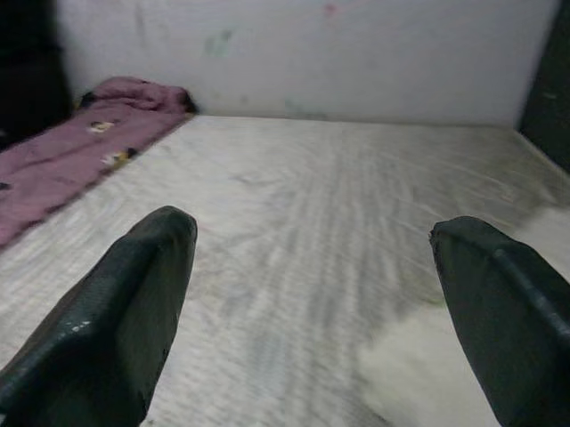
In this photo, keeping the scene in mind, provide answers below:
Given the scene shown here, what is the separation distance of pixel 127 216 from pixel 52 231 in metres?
0.159

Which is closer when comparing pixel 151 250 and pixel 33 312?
pixel 151 250

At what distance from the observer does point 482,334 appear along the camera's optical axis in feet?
0.262

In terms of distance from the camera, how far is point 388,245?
745 mm

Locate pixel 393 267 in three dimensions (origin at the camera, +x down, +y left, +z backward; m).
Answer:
(0.111, -0.207, -0.688)

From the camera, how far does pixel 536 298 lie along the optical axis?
0.064 m

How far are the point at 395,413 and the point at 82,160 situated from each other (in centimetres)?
106.3

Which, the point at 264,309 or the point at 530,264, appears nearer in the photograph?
the point at 530,264

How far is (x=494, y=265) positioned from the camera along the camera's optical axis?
7.5cm

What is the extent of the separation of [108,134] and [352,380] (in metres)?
1.138

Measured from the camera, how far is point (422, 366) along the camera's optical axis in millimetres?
386

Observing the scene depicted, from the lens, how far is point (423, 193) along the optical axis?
0.926 metres

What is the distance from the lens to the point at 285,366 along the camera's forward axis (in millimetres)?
509

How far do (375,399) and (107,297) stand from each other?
0.490 metres

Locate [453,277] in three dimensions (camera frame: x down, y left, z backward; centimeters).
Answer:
(1.8, -4.4, -9.3)

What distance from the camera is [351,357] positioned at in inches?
20.55

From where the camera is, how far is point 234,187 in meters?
0.966

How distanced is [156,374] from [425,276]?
2.167 feet

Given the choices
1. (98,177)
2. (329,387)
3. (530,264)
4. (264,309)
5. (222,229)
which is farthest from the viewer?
(98,177)

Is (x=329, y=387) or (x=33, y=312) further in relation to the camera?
(x=33, y=312)

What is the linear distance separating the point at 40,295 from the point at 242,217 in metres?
0.412

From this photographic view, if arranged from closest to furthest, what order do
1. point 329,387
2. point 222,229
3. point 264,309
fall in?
1. point 329,387
2. point 264,309
3. point 222,229

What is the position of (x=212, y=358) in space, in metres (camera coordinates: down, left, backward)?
(0.216, 0.104, -0.524)
